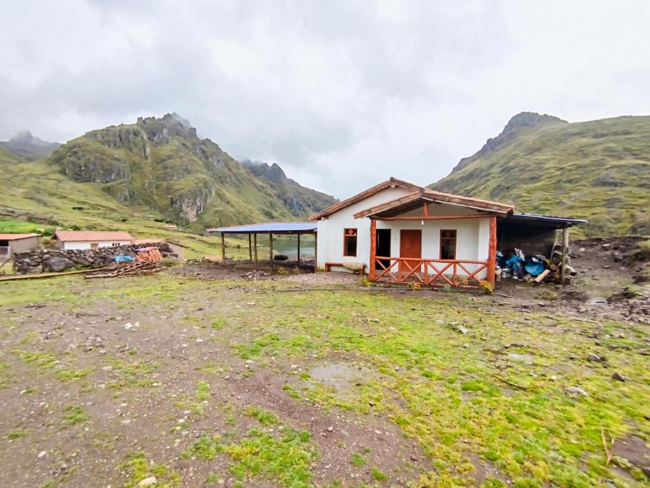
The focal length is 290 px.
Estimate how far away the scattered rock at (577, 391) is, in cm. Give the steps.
Opposite edges: (563, 389), (588, 394)
Actual size ≈ 36.4 cm
Size in pixels = √((588 - 563)² + (394 - 389)²) = 25 px
Depth = focal length × actual size / size in pixels = 290 × 36.4 / 25 = 422.2 cm
